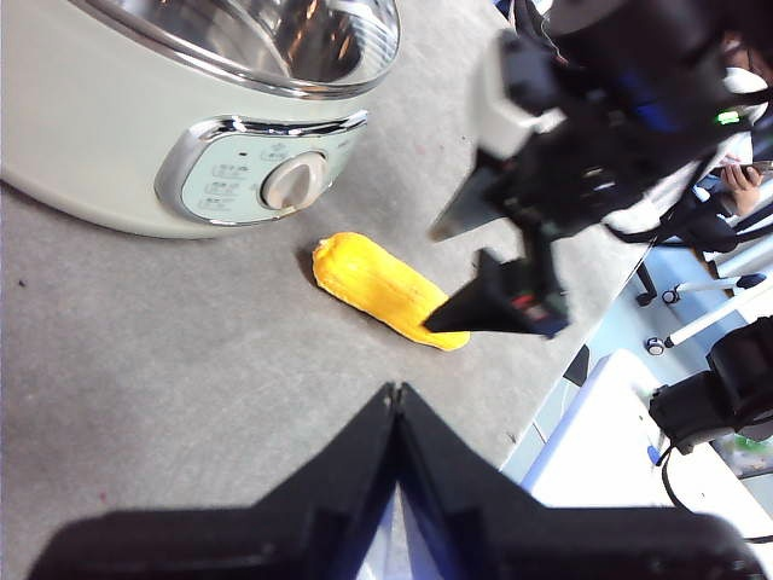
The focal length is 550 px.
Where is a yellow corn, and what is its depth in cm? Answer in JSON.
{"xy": [355, 268], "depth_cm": 37.0}
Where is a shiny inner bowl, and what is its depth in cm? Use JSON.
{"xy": [272, 29], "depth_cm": 39.0}
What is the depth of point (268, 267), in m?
0.37
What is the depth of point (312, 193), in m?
0.30
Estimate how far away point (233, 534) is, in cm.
5.4
